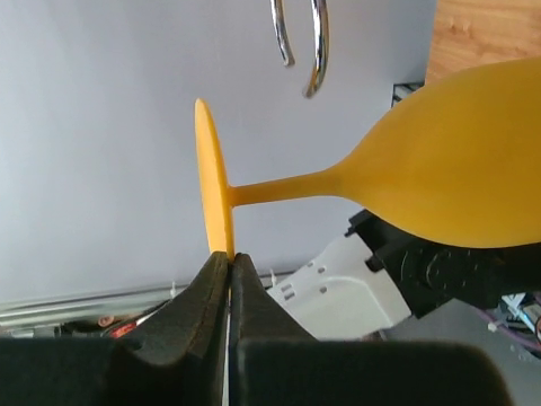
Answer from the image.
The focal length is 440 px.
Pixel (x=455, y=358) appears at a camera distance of 1.3in.
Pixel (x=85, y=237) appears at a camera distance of 24.7in.
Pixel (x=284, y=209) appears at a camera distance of 25.9in.
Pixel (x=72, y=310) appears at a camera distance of 26.7in.
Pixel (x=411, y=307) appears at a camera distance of 11.9in.
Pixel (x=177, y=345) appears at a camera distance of 2.9in.
